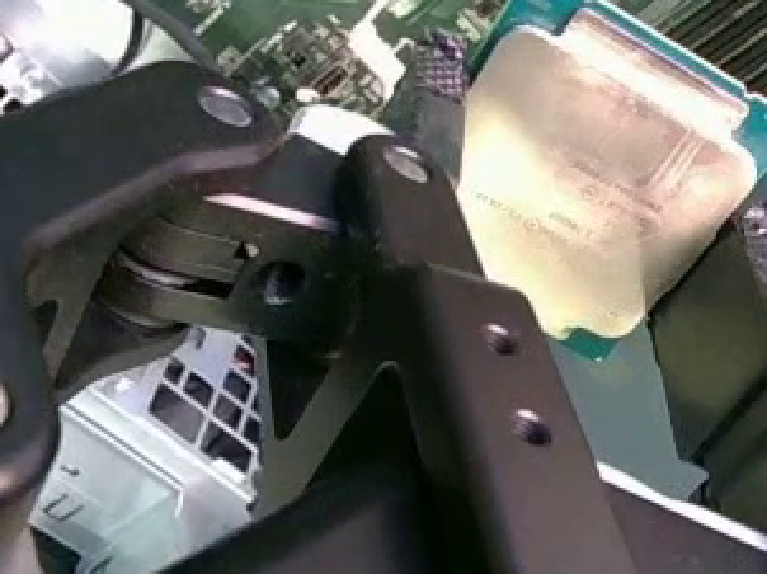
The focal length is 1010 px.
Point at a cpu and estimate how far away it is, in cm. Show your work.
Location: (608, 196)
Endpoints: (464, 94), (707, 247)
Size in pixels = sqrt((707 - 464)^2 + (247 - 94)^2) = 287 px
True size: about 4.3 cm
Distance from the camera = focal length * true size / size in pixels = 1010 * 4.3 / 287 = 15.1 cm
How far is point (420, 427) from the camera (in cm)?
8.0
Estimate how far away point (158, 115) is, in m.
0.097
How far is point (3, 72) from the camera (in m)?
0.344
